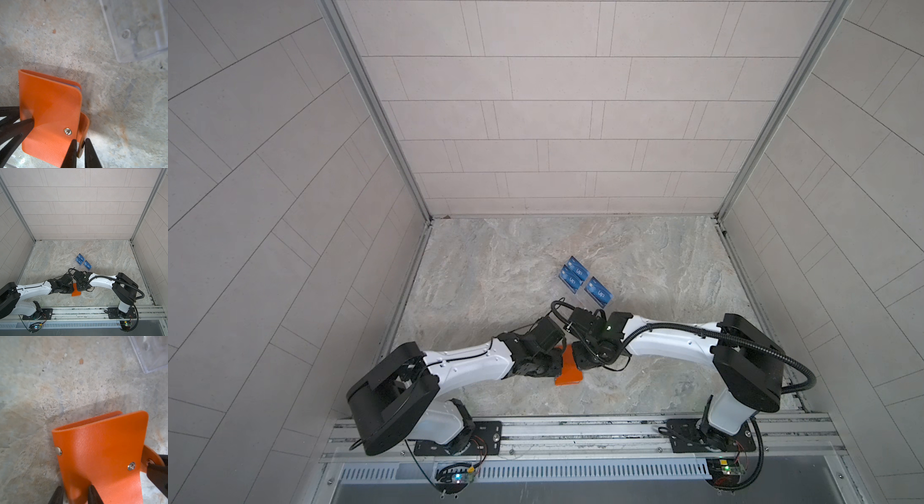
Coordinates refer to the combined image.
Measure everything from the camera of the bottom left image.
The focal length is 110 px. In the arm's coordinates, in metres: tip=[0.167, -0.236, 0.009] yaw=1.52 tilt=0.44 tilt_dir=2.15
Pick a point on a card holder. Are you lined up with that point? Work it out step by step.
Card holder: pixel (101, 451)
Spot straight below the gripper: (73, 491)
Offset right in the picture ~ 0.018 m
Offset up in the picture ~ 0.036 m
Picture right, in the arm's axes = (cos(yaw), sin(yaw)) = (cos(1.52), sin(1.52)) = (0.051, 0.999)
Picture up, in the arm's axes = (-sin(yaw), cos(yaw)) = (-0.999, 0.051)
Move = offset right * picture right + offset up * picture up = 0.018 * (0.051, 0.999) + 0.036 * (-0.999, 0.051) = (-0.035, 0.020) m
New position = tip + move = (0.167, -0.236) + (-0.035, 0.020) = (0.132, -0.216) m
Length of the move = sqrt((-0.035)**2 + 0.020**2) = 0.040 m
Lined up (within 0.02 m)? 0.040 >= 0.02, so no
